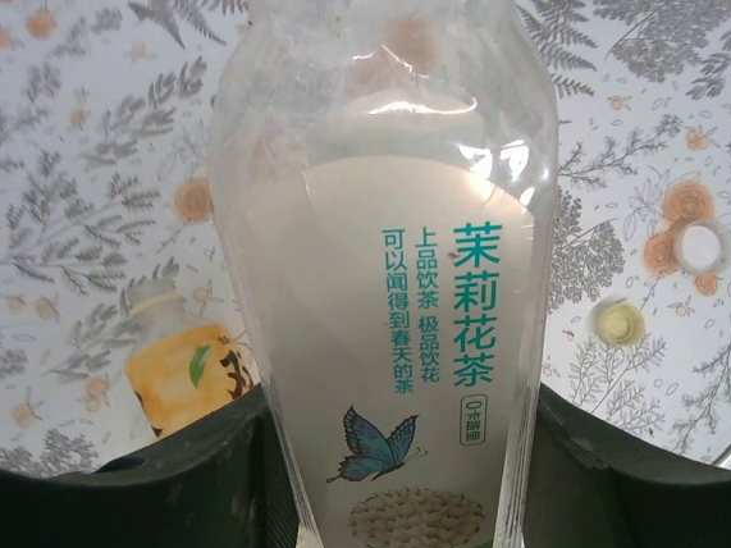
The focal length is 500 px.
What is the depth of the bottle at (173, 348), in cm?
27.1
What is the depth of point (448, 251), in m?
0.07
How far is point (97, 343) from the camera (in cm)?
32.8
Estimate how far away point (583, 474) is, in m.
0.08
